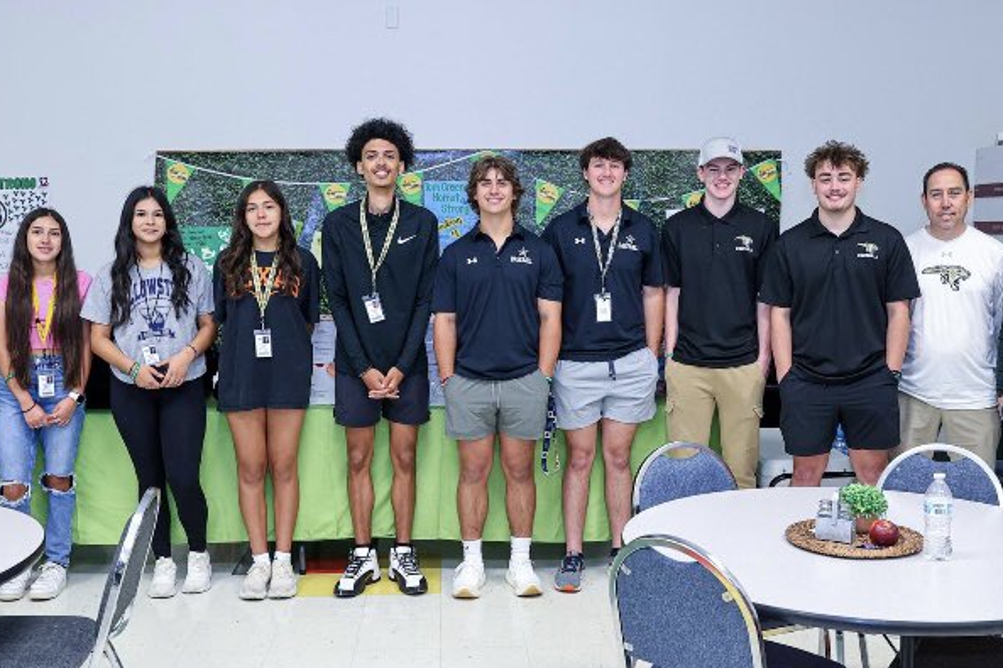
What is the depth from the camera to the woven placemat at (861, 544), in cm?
251.4
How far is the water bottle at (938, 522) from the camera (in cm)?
245.9
